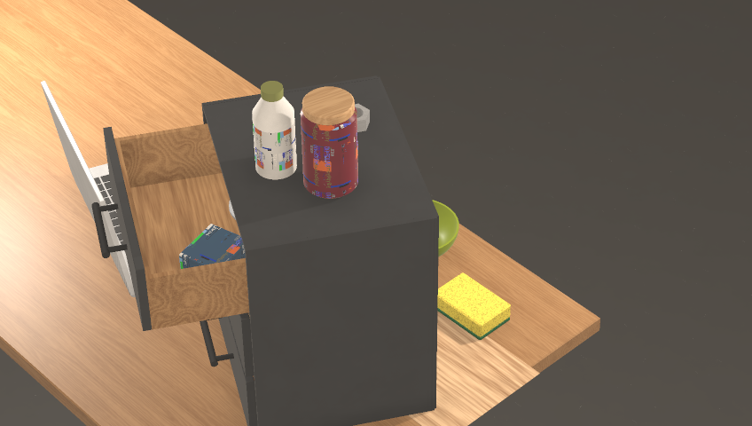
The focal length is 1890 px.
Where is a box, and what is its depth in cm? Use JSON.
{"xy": [212, 248], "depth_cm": 260.7}
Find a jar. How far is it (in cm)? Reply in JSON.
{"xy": [329, 142], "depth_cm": 247.5}
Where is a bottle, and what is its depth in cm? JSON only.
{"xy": [274, 133], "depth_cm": 252.6}
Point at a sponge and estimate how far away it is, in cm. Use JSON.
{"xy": [473, 306], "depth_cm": 287.1}
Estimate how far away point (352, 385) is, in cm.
267.7
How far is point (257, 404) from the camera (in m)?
2.653
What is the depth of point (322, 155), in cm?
249.1
